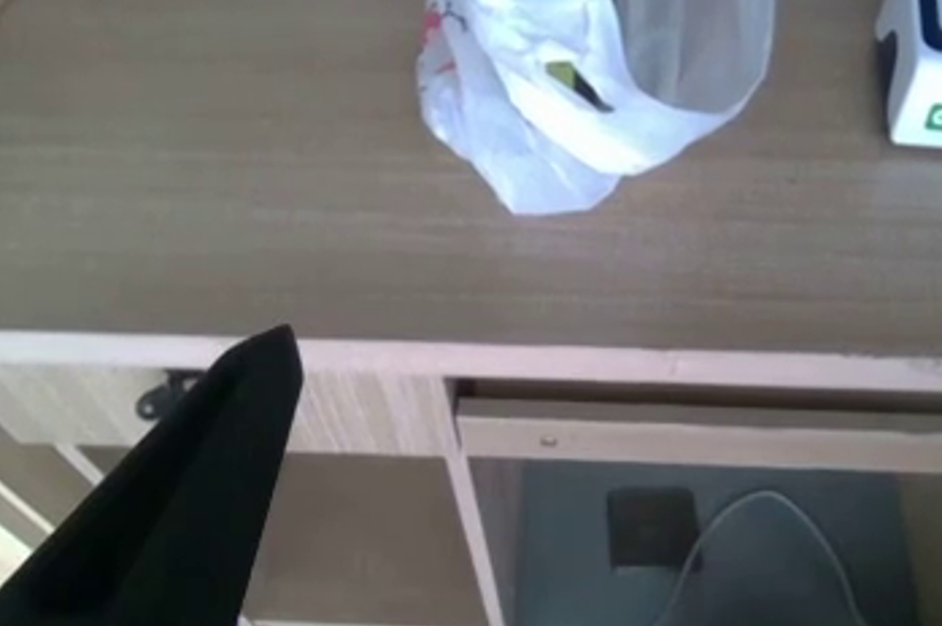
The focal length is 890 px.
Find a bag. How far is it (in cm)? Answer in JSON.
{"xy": [670, 52], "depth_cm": 53.3}
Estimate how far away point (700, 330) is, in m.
0.44
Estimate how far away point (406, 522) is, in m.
1.02
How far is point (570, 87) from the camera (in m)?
0.40
